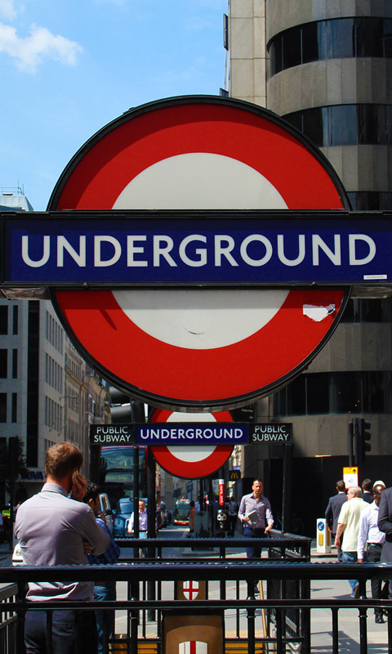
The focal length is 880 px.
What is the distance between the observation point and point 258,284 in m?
2.21

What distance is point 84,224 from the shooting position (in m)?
2.24

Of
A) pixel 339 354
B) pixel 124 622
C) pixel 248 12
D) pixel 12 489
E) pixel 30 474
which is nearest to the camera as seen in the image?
pixel 124 622

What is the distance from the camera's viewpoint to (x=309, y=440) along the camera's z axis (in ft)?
112

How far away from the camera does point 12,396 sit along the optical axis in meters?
78.0

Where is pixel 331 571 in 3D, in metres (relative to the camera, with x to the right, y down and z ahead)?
(0.43, 0.78, 2.82)

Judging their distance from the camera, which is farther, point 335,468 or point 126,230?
point 335,468

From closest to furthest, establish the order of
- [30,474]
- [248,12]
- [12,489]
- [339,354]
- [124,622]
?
1. [124,622]
2. [12,489]
3. [339,354]
4. [248,12]
5. [30,474]

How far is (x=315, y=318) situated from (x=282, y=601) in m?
1.05

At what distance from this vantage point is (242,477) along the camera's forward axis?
51.3 meters

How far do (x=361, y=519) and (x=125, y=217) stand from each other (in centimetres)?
1049

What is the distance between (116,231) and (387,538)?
8464 millimetres

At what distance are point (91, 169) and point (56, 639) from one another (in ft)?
6.68

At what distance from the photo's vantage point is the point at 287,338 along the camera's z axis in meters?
2.16

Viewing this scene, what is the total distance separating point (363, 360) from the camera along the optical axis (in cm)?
3356

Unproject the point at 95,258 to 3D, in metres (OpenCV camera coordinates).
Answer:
(-0.26, -0.17, 2.25)

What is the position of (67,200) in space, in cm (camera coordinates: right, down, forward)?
(-33, -32, 226)

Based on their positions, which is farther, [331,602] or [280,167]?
[331,602]

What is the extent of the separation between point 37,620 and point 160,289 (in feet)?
5.20

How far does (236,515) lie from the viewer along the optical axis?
137 feet

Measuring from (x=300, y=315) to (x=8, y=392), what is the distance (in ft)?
255

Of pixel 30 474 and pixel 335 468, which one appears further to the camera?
pixel 30 474

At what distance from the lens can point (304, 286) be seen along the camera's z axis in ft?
7.26
